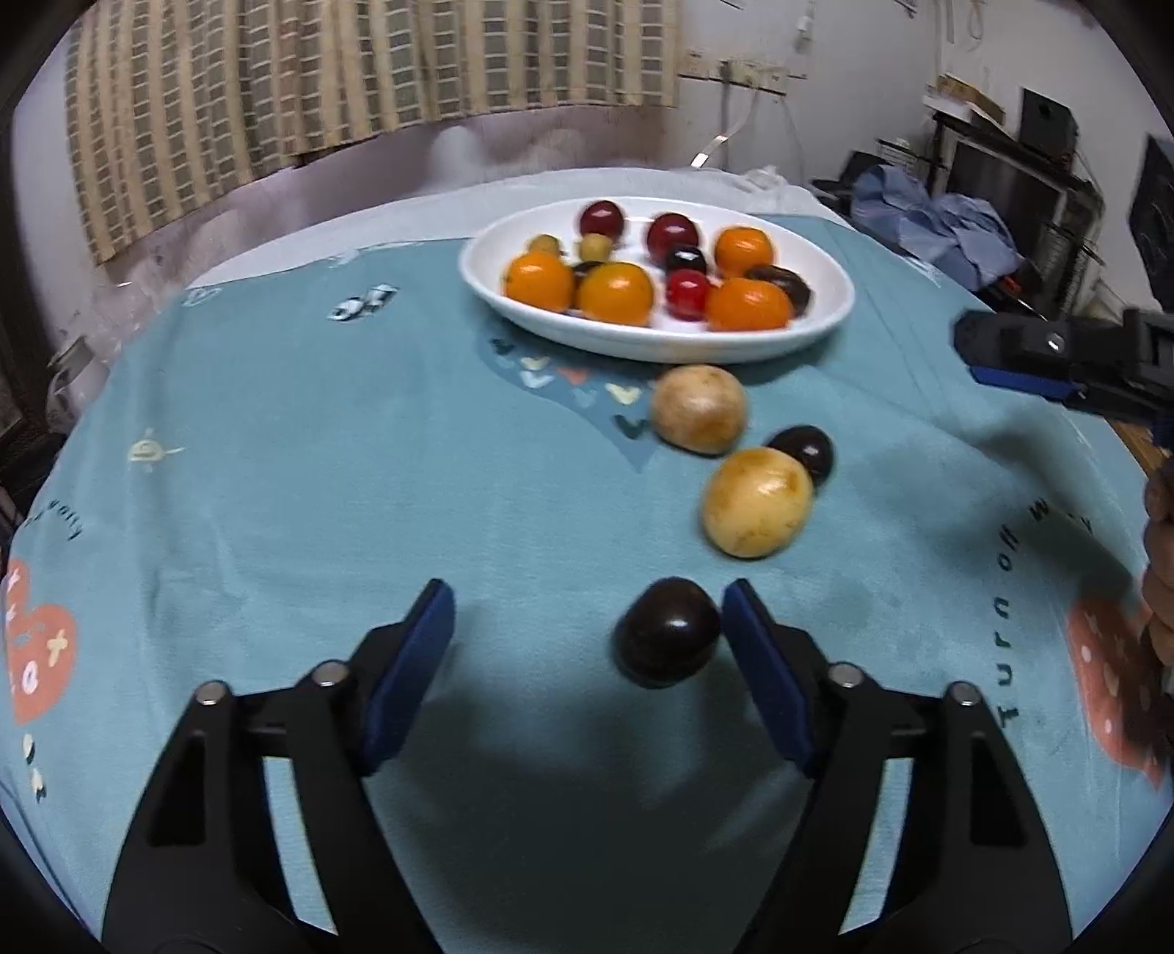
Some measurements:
> Sorting the dark plum and the paler tan fruit located at [699, 409] by pixel row counted from the top, smallest first, which ends up first in the list: the dark plum or the paler tan fruit located at [699, 409]?
the paler tan fruit
> If this picture were rotated 90 degrees counterclockwise, which of the dark plum or the paler tan fruit located at [699, 409] would be further left?
the paler tan fruit
> Someone says the dark plum is nearer to the camera than the paler tan fruit located at [699, 409]. Are they right?
yes
